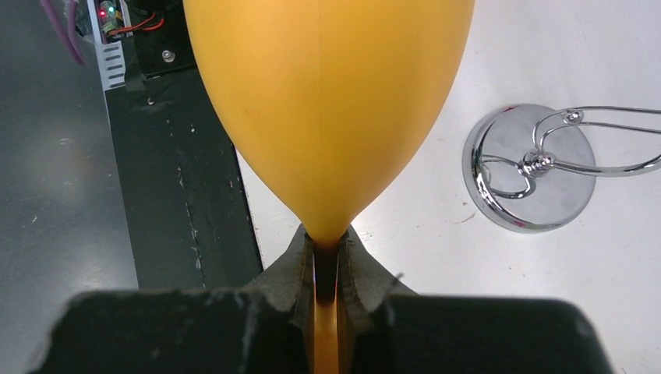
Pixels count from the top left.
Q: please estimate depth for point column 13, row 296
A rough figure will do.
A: That's 0.35 m.
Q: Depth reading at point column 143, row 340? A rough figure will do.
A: Depth: 0.03 m.
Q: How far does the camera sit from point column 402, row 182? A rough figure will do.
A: About 0.38 m from the camera.
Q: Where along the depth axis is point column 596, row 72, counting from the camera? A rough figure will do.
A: Its depth is about 0.41 m.
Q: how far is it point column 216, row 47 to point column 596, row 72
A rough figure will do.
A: 0.49 m
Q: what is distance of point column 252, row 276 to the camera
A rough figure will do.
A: About 0.36 m.
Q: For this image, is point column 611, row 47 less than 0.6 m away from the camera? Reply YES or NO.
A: YES
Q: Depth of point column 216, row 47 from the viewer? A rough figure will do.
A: Estimated at 0.08 m.
